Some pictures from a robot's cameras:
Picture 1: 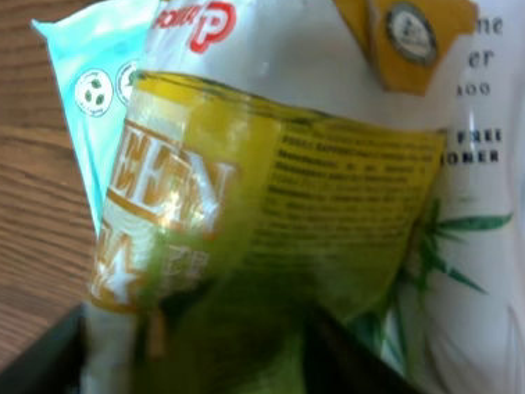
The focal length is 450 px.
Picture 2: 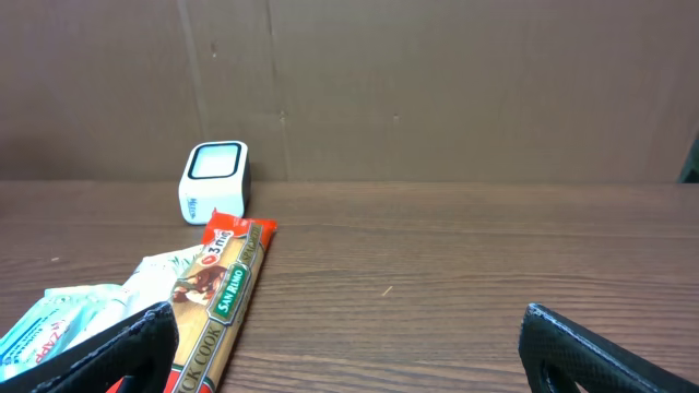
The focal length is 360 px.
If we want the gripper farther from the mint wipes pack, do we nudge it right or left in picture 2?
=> right
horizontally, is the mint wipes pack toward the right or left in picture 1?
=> left
